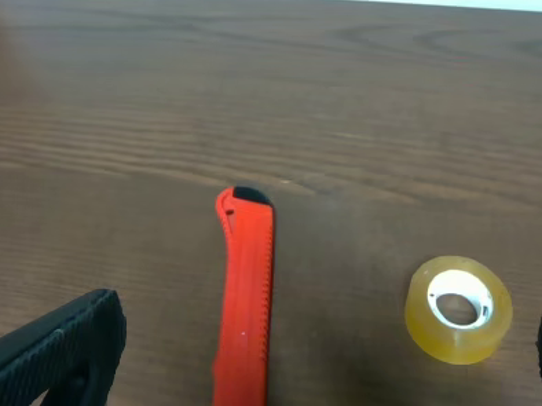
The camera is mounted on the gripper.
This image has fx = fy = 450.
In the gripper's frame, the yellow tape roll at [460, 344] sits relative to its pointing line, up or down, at 11 centimeters down.
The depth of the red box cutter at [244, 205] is 29 centimeters.
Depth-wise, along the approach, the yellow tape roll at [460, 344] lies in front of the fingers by 9 centimeters.
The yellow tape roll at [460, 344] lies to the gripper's right.
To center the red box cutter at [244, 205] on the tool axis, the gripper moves 5 centimeters left and 8 centimeters down.
